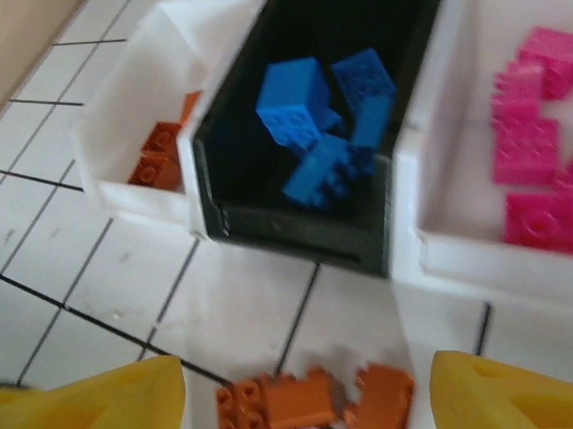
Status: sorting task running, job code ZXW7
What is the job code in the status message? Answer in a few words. ZXW7
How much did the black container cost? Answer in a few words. Can't tell from the photo
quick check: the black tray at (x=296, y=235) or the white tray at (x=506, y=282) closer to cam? the white tray
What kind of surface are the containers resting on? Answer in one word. Tiled
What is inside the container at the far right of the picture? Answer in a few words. Pink toy bricks
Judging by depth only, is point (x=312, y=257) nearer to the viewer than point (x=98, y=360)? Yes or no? yes
